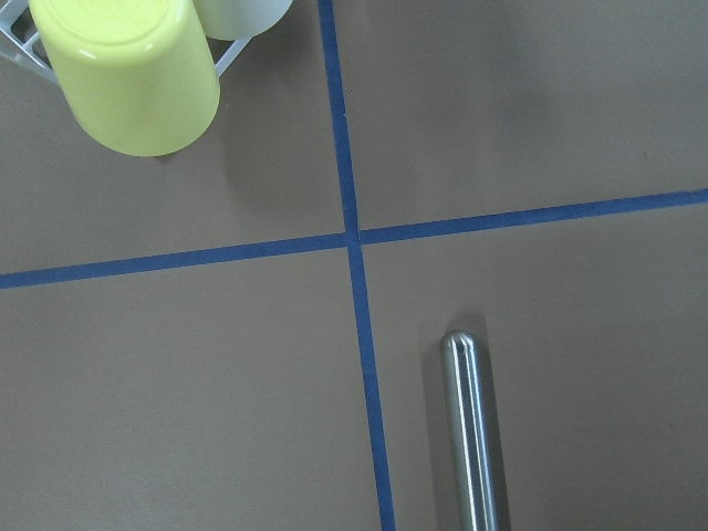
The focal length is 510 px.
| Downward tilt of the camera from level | 88 degrees |
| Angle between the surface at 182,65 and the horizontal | 86 degrees |
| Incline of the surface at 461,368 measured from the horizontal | 4 degrees |
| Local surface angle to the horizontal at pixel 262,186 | 0 degrees |
